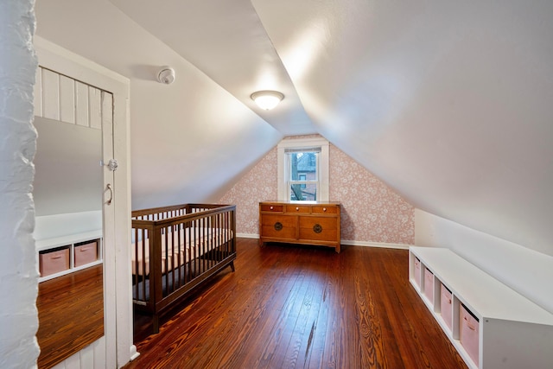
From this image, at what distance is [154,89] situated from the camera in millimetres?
1767

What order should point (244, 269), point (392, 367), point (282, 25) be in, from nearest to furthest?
point (282, 25) < point (392, 367) < point (244, 269)

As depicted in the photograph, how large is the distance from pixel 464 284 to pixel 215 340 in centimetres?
175

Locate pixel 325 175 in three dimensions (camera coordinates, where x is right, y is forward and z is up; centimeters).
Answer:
(85, 427, 15)

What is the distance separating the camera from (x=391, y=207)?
3926 mm

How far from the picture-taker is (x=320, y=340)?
5.58 ft

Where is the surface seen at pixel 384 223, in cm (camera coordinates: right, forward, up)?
(176, 396, -63)

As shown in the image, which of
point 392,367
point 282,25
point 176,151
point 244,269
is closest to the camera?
point 282,25

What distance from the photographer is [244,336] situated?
5.70ft

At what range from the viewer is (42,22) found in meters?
1.12

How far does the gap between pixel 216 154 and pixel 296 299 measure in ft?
6.47

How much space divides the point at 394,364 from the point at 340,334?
1.25 ft

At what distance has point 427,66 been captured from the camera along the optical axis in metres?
0.77

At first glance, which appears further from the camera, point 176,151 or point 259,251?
point 259,251

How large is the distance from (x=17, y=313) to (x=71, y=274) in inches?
47.2

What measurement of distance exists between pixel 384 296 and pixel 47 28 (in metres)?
3.01

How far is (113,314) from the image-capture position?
1.47 metres

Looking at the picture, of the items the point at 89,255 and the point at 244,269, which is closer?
the point at 89,255

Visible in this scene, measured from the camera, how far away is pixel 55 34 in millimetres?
1202

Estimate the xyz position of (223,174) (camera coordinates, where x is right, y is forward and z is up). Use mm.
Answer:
(-852, 3912, 152)

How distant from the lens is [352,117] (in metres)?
1.84

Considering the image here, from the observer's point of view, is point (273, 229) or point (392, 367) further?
point (273, 229)

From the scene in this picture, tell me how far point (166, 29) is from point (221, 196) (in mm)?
3600
